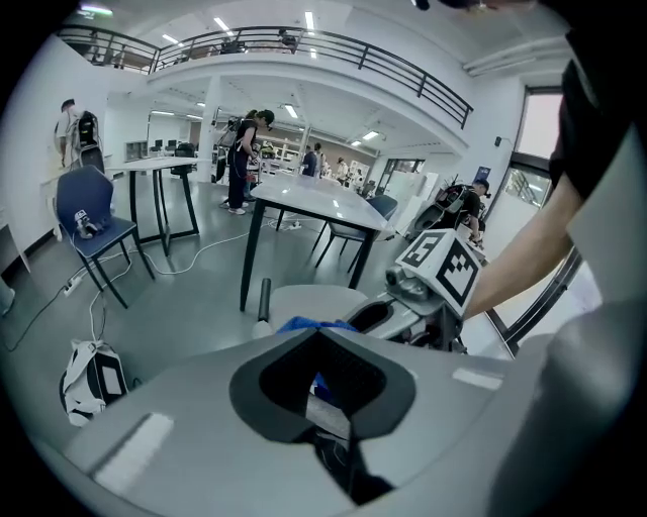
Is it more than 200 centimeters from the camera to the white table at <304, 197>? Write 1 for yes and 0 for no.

0

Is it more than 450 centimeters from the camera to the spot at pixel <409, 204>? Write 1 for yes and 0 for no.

0

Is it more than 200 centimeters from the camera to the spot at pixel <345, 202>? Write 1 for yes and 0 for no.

0

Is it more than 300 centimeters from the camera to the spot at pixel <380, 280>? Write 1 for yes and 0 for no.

0

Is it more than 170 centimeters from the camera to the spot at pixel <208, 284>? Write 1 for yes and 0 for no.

0

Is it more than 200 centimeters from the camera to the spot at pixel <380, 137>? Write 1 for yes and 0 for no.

1

